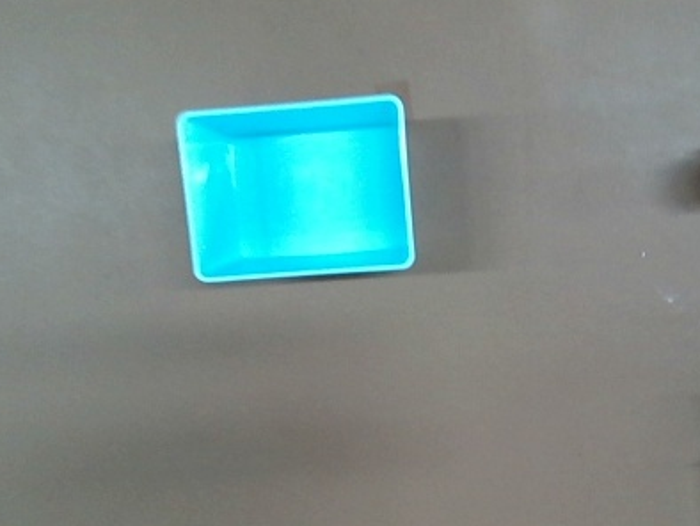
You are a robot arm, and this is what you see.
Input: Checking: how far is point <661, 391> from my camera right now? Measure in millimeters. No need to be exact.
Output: 491
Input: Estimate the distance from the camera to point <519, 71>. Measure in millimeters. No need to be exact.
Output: 491
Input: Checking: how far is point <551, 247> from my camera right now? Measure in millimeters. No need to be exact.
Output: 496
